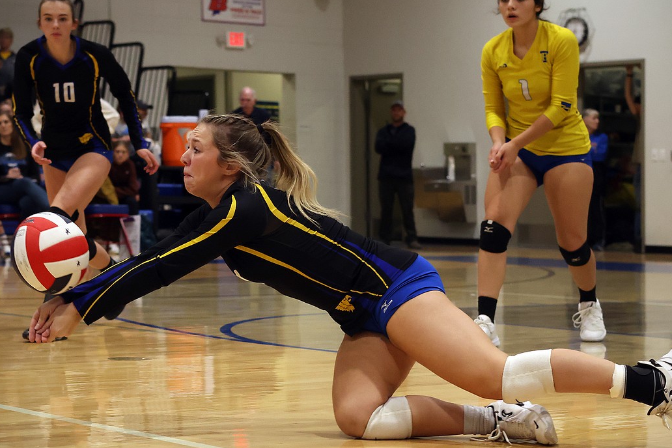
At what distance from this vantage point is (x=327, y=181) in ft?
58.8

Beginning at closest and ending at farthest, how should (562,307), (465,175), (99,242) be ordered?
1. (562,307)
2. (99,242)
3. (465,175)

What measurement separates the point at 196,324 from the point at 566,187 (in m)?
2.13

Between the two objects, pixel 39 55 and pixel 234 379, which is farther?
pixel 39 55

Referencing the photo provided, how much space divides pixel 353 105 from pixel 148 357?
543 inches

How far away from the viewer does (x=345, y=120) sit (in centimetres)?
1810

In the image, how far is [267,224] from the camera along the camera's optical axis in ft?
9.53

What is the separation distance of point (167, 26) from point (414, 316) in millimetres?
13628

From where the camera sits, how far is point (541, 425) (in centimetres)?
283

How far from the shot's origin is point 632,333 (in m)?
5.28

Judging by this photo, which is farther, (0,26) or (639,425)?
(0,26)

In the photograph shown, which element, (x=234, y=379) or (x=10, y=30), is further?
(x=10, y=30)

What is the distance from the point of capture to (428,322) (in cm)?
286

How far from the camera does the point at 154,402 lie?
350 centimetres

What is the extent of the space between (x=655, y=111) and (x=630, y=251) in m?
1.85

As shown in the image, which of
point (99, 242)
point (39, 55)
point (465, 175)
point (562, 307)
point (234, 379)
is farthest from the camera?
point (465, 175)

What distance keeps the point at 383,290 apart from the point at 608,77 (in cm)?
1210

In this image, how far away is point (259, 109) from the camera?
1390 cm

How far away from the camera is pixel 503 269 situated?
5043mm

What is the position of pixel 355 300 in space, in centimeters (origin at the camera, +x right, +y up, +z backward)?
(5, -22, -302)

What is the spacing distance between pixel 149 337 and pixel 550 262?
715 centimetres

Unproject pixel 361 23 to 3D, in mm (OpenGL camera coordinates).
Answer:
(417, 3333, -17559)

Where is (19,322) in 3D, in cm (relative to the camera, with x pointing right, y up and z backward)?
(-174, -54, -583)
